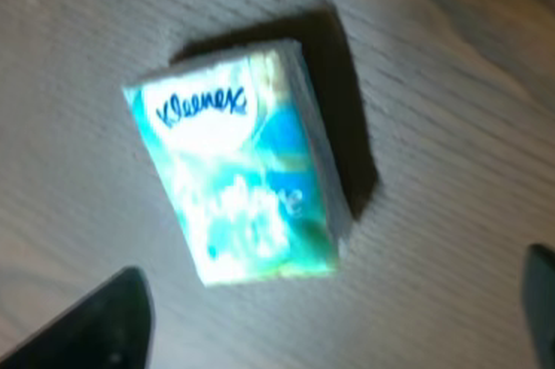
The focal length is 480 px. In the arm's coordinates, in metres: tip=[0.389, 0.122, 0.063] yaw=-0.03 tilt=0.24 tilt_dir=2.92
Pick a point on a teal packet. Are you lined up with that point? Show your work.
Teal packet: pixel (225, 110)
Spot straight below the gripper: (373, 142)
Offset right in the image ≈ -0.039 m
Offset up in the image ≈ 0.019 m
Image right, in the arm's axes = (cos(yaw), sin(yaw)) = (cos(-0.03), sin(-0.03)) = (1.000, -0.030)
Image up, in the arm's axes = (-sin(yaw), cos(yaw)) = (0.030, 1.000)
Move = offset right × image right + offset up × image up = -0.039 × (1.000, -0.030) + 0.019 × (0.030, 1.000) = (-0.038, 0.020) m
Goal = tip + move = (0.389, 0.122) + (-0.038, 0.020) = (0.351, 0.142) m
Length of the move = √((-0.038)² + 0.020²) = 0.043 m
Lined up (within 0.02 m)? 0.043 ≥ 0.02, so no
